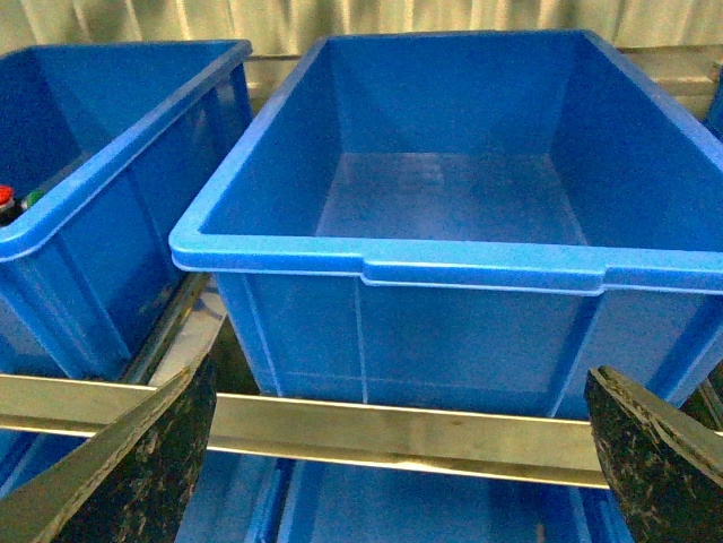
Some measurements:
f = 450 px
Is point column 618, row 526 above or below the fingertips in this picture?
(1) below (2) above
1

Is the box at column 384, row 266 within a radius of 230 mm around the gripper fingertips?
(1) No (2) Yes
2

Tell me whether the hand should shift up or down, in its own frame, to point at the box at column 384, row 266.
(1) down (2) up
1

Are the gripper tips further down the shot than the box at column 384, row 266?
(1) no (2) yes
2

